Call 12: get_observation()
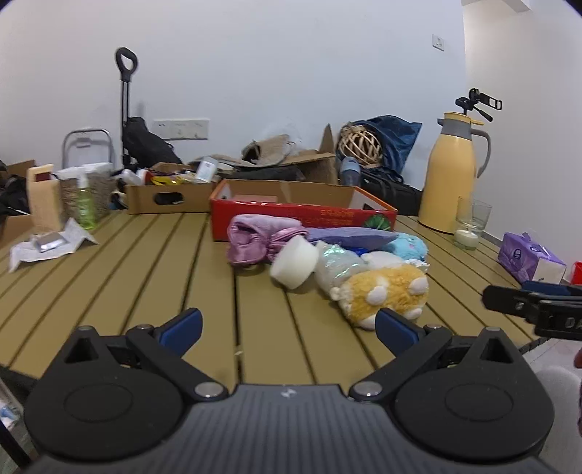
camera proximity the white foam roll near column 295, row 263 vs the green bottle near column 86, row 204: the white foam roll
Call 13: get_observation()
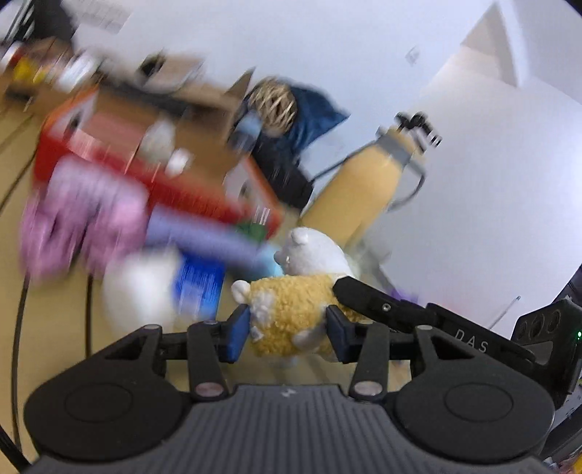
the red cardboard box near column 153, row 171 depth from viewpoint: 24.6 centimeters
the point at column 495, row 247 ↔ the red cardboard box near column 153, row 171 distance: 218.6 centimeters
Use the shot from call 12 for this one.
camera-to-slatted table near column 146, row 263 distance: 35.4 centimeters
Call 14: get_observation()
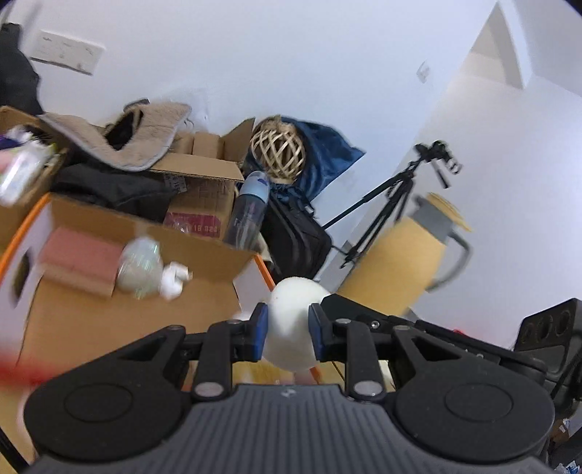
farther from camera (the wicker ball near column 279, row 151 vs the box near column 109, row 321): the wicker ball
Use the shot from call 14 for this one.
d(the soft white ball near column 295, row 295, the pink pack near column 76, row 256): 26.6 centimeters
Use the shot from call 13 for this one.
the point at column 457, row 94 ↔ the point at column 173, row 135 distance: 263.6 centimeters
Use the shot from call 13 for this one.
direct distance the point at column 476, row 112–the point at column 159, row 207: 263.2 centimeters
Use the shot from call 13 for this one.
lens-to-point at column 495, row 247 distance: 162.8 centimeters
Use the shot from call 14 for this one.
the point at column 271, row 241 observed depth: 57.5 centimeters
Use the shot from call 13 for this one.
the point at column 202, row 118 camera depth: 59.7 centimeters
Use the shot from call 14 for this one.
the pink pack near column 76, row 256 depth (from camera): 24.3 centimeters
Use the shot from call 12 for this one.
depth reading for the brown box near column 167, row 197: 56.2 centimeters
